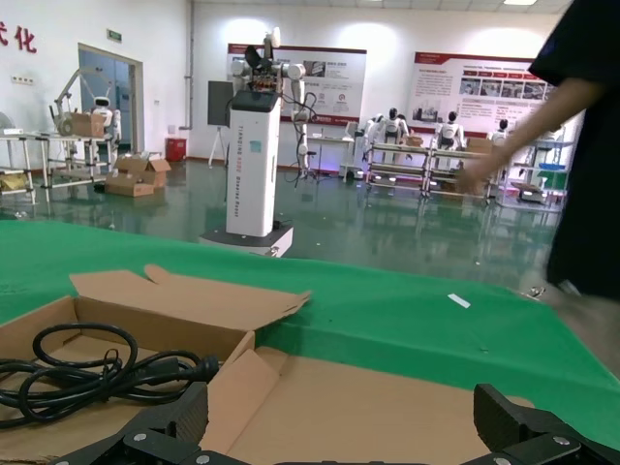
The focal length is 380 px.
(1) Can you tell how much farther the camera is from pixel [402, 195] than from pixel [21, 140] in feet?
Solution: 5.3
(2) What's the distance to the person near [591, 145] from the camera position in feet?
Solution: 2.3
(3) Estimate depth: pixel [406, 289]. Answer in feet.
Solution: 2.3
